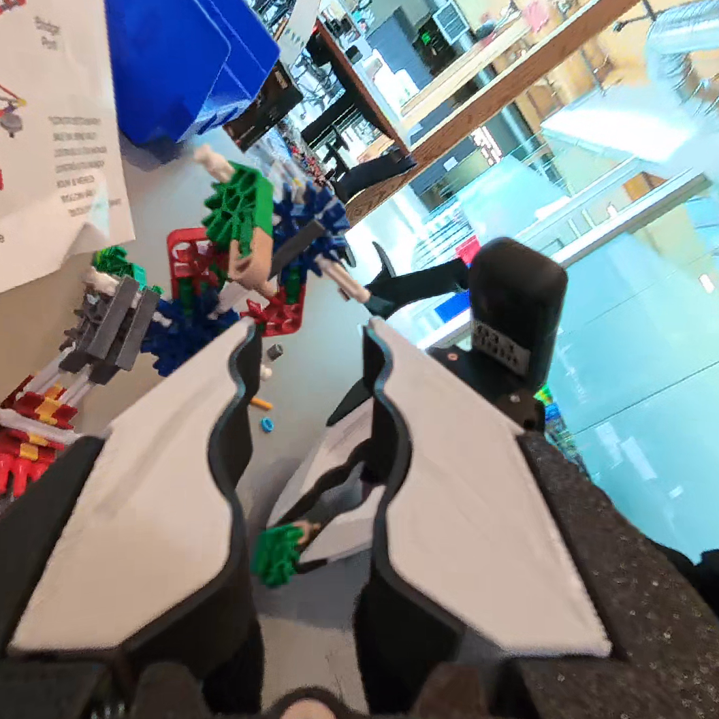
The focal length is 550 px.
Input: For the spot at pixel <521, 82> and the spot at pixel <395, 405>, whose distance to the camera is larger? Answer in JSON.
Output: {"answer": "spot at pixel <521, 82>"}
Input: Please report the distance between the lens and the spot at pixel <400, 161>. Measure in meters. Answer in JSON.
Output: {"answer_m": 3.0}
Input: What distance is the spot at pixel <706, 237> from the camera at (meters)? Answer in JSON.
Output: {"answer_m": 4.2}
